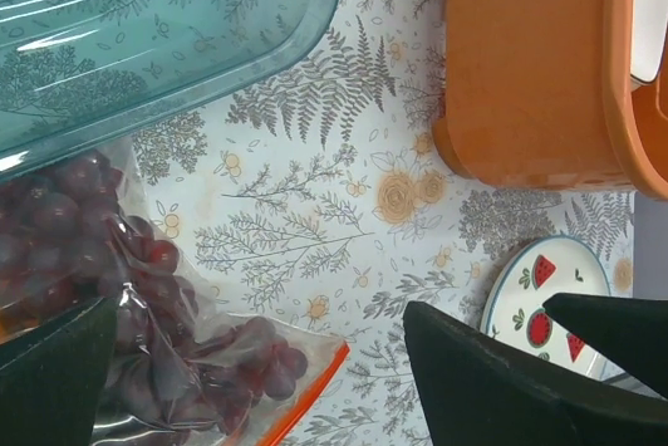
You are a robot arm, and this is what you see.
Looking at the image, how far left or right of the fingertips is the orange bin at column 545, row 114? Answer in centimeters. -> The arm's lateral step to align the jaws with the orange bin at column 545, row 114 is 18.7 cm to the right.
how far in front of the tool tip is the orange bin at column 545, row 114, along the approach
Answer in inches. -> The fingertips would come level with the orange bin at column 545, row 114 after a forward move of 7.7 in.
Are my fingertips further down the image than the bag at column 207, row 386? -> No.
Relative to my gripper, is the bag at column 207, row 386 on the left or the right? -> In the photo, the bag at column 207, row 386 is found to the left of the gripper.
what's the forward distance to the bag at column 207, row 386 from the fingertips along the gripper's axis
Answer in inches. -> Measured along the approach axis, the fingertips are short of the bag at column 207, row 386 by 1.0 in.
